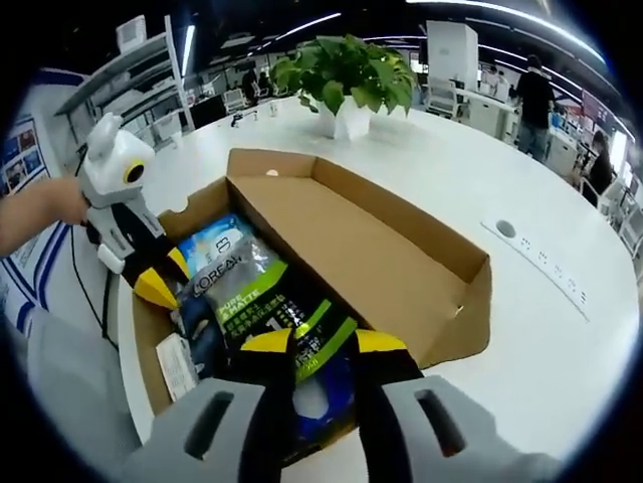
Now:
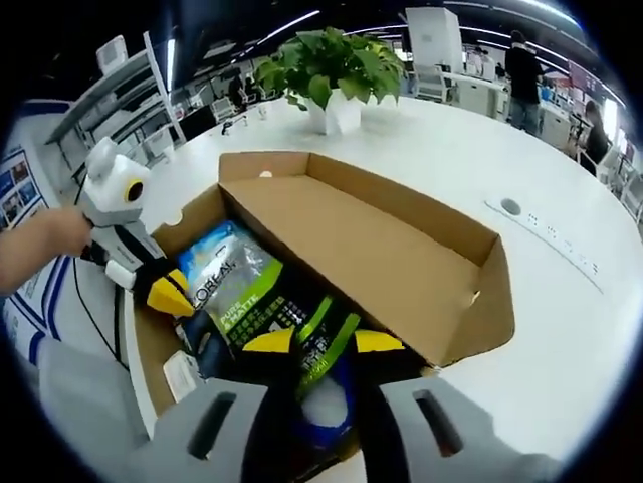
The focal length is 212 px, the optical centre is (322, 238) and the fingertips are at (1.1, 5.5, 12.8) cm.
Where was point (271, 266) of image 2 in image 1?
[276, 264]
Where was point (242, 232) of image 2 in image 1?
[245, 227]
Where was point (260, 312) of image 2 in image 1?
[260, 307]
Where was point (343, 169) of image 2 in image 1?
[347, 176]
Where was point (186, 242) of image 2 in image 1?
[189, 229]
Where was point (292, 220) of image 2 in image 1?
[295, 221]
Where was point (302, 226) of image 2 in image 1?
[304, 228]
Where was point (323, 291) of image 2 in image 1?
[322, 293]
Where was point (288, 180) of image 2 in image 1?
[294, 181]
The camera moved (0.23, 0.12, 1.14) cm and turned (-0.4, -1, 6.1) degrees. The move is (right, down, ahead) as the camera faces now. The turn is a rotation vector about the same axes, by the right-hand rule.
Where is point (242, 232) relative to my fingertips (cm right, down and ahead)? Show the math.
Match in image 1: (245, 227)
Lens distortion: small
With the camera's turn undone = (245, 227) rotated by (0.4, 1, -6.1) degrees = (248, 234)
Parallax in x = 248 − 242 = 6 px, too small to triangulate
Depth by eye ≈ 23.7 cm
Right of the camera ≈ -9.4 cm
Down from the camera ≈ -0.6 cm
From the fingertips = (right, down, depth) − fingertips = (-9.4, -0.6, 23.7) − (1.1, 5.5, 12.8) = (-10.5, -6.1, 10.9) cm
Is that point where the fingertips would close? no
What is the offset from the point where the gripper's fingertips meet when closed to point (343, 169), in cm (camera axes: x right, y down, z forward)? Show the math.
Match in image 1: (347, 176)
Lens distortion: small
With the camera's turn undone = (347, 176) rotated by (0.4, 1, -6.1) degrees = (344, 172)
Parallax in y = 172 − 169 = 3 px, too small to triangulate
Depth by eye ≈ 28.5 cm
Right of the camera ≈ 2.9 cm
Down from the camera ≈ -9.6 cm
From the fingertips = (right, down, depth) − fingertips = (2.9, -9.6, 28.5) − (1.1, 5.5, 12.8) = (1.8, -15.1, 15.7) cm
Is that point where the fingertips would close? no
